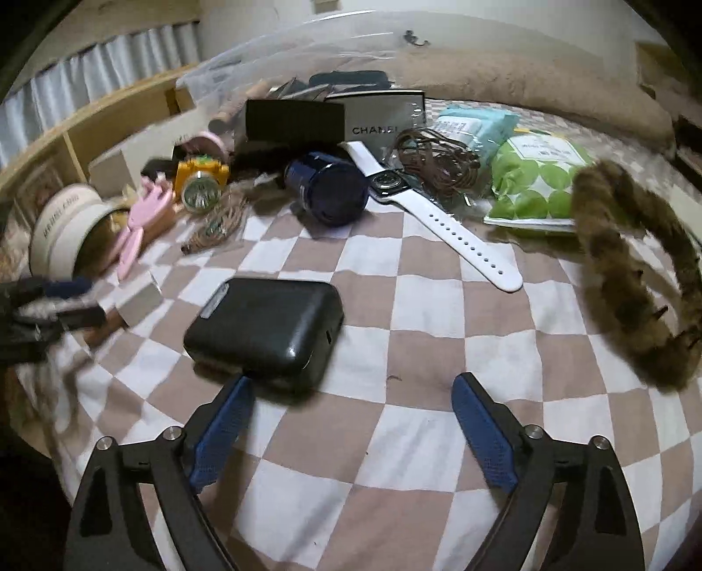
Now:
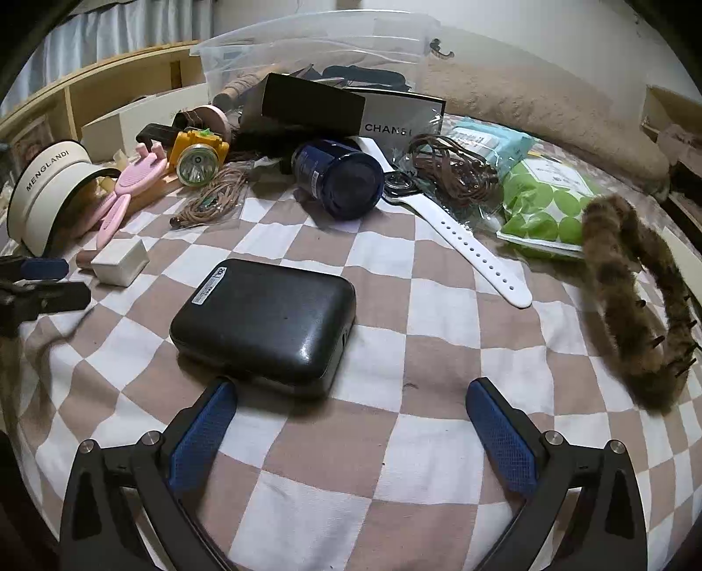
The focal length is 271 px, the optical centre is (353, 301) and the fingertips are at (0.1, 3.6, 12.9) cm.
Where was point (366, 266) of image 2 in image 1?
[354, 269]
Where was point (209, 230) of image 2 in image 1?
[217, 252]
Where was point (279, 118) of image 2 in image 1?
[266, 140]
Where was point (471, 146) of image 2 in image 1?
[453, 134]
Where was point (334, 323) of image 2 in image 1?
[316, 325]
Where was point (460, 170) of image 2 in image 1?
[443, 160]
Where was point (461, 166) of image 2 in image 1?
[443, 156]
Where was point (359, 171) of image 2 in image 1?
[340, 180]
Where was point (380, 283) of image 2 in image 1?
[366, 284]
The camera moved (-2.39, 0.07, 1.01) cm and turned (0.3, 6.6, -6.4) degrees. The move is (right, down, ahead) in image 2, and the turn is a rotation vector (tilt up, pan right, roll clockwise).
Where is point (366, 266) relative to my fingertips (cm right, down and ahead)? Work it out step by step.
In image 1: (354, 269)
Lens distortion: small
Without the rotation = (354, 269) rotated by (-0.3, -6.6, 6.4) degrees = (326, 269)
Shift in x = 326 - 366 = -40 px
Pixels from centre = 326 - 353 = -27 px
Depth = (focal length · move right - pixels from centre · move ahead) / shift = (271 · (-2.39) - (-27) · 1.01) / (-40) = (-647.69 - (-27.27)) / (-40) = -620.42 / (-40) = 15.5 cm
Right of the camera = (x - centre x) · depth / focal length = (366 - 353) · 15.5 / 271 = 0.7 cm
Down from the camera = (y - centre y) · depth / focal length = (266 - 301) · 15.5 / 271 = -2.0 cm
Offset = (right, down, depth) - fingertips = (0.7, -2.0, 15.5) - (0.1, 3.6, 12.9) = (0.6, -5.6, 2.6) cm
Is that point where the fingertips would close? no
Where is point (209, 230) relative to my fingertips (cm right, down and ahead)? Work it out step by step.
In image 1: (217, 252)
Lens distortion: too large to triangulate
Depth by eye ≈ 18.4 cm
Right of the camera ≈ -11.2 cm
Down from the camera ≈ -5.5 cm
Offset = (right, down, depth) - fingertips = (-11.2, -5.5, 18.4) - (0.1, 3.6, 12.9) = (-11.3, -9.1, 5.5) cm
Is that point where the fingertips would close? no
